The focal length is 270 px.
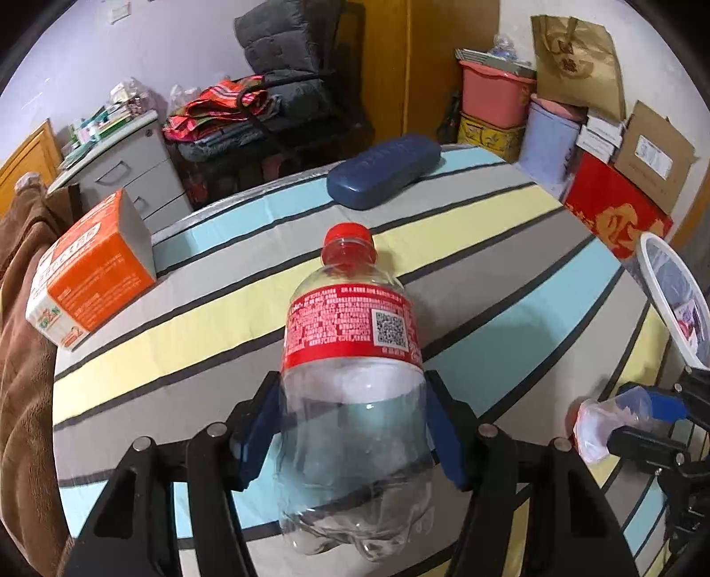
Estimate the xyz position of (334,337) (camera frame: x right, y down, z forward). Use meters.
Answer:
(-0.006, 0.011, 0.095)

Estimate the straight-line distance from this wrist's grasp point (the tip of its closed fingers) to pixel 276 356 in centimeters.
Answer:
4.8

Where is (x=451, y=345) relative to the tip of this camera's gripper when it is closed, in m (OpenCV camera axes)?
(0.059, -0.012, 0.022)

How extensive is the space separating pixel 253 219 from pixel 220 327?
0.359 feet

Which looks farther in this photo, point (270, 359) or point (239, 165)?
point (239, 165)

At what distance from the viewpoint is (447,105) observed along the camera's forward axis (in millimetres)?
696

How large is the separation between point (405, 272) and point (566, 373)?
13.3 cm

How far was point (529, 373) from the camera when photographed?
138mm

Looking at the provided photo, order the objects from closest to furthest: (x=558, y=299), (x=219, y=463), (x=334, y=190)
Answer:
(x=219, y=463)
(x=558, y=299)
(x=334, y=190)

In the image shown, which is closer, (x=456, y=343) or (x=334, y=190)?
(x=456, y=343)

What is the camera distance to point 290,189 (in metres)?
0.247

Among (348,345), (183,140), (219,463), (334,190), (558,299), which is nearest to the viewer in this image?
(219,463)

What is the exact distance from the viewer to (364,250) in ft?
0.487

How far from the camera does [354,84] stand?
0.657 m

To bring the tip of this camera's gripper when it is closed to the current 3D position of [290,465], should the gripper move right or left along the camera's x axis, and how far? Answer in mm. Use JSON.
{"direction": "left", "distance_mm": 20}

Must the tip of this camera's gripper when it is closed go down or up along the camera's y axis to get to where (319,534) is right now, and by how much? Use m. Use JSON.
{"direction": "down", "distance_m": 0.037}

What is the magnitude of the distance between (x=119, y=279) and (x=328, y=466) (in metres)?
0.202

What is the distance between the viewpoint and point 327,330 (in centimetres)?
9.7

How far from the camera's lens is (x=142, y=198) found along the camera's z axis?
1.953 feet

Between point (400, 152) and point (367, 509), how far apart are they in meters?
0.275

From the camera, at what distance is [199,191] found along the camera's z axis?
823mm

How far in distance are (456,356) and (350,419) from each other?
9.0 centimetres

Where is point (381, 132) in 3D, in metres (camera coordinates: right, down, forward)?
(0.097, -0.555, 0.746)

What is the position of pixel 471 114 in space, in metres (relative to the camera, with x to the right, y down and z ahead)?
(0.402, -0.639, 0.681)

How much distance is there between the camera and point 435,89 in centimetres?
61.8

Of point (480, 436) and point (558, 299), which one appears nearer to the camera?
point (480, 436)

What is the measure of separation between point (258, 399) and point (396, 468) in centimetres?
5.4
